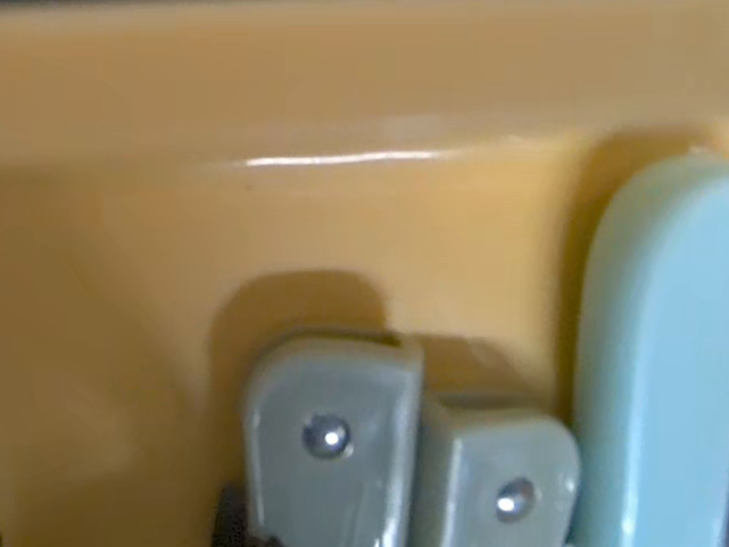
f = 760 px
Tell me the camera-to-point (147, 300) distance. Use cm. 9.2 cm, roughly.
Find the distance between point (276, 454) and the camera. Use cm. I'd say 9.5 cm.
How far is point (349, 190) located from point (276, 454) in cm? ~3.1 cm
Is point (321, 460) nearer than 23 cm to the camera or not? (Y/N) Y
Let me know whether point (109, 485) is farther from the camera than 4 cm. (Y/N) Y
